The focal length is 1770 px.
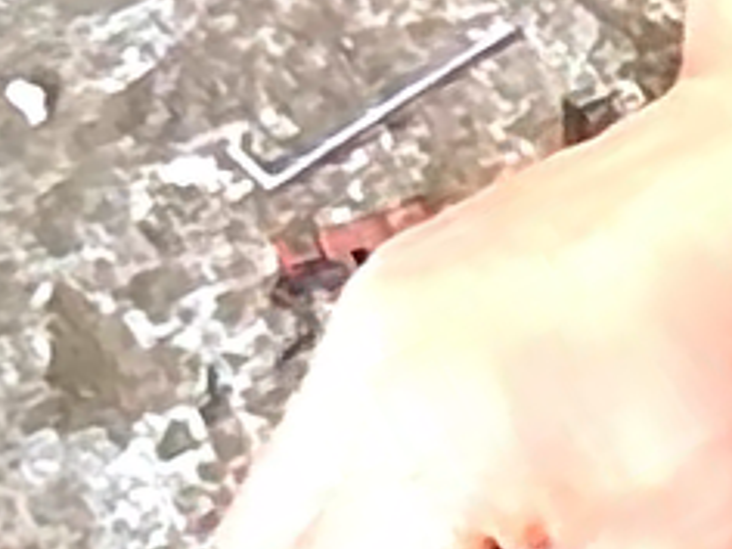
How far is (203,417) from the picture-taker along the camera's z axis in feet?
1.437

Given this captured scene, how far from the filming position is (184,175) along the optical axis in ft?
1.568

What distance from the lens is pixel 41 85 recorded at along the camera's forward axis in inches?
19.54

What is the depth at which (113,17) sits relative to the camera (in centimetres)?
51.1

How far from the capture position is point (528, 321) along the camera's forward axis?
278 mm

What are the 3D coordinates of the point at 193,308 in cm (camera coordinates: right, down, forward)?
(-4.3, 0.8, 45.4)

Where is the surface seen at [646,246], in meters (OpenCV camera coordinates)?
(0.045, -0.004, 0.282)

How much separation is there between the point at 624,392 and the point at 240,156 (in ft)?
0.741

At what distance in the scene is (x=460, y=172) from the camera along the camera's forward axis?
0.475 metres

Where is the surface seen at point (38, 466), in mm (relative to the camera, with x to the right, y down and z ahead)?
(-77, 45, 433)

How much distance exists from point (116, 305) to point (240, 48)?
0.089m

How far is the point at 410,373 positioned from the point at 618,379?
33mm

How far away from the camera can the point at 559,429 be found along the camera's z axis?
0.892 feet

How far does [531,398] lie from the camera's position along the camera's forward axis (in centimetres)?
27.2

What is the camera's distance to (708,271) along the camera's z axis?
278 mm

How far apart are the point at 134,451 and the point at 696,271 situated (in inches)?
7.65

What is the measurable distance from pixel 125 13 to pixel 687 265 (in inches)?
10.70

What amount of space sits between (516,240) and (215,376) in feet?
0.547
